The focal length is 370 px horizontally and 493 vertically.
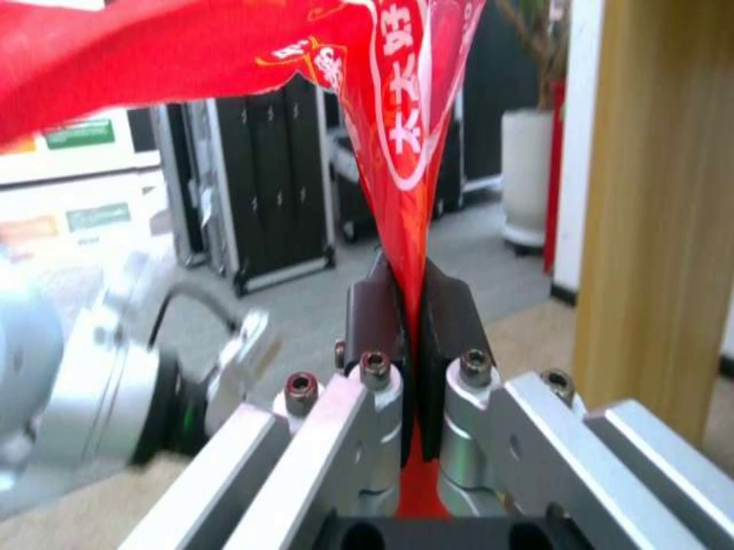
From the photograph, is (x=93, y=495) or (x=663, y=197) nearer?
(x=663, y=197)

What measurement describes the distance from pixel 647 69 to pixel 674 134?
11.1 centimetres

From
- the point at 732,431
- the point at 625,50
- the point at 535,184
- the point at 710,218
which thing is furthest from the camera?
the point at 535,184

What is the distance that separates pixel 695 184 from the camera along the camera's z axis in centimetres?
59.6

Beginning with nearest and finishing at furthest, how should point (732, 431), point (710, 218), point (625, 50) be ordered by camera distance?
point (625, 50), point (710, 218), point (732, 431)

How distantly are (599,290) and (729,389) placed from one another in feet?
2.57

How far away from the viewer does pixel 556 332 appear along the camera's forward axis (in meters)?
1.36

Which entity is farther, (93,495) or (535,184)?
(535,184)

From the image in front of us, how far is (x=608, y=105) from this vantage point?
0.47 metres

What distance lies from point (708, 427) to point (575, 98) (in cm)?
76.9

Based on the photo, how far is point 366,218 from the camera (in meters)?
2.11

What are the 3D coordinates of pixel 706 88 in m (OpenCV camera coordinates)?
(0.521, -0.212, 0.562)

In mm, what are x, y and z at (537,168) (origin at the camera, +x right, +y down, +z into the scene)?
(766, -352, 1643)

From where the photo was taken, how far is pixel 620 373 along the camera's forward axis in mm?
592

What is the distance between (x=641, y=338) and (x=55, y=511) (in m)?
1.25

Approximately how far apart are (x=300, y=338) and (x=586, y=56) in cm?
121.1

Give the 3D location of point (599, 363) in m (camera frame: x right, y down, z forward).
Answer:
(0.353, 0.102, 0.557)

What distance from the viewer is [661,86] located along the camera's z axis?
1.681ft

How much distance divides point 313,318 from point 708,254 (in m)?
1.30

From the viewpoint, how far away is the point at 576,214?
4.014 feet

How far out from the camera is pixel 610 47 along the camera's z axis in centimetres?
45.0

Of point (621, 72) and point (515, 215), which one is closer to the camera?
point (621, 72)

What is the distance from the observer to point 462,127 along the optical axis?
8.084 ft
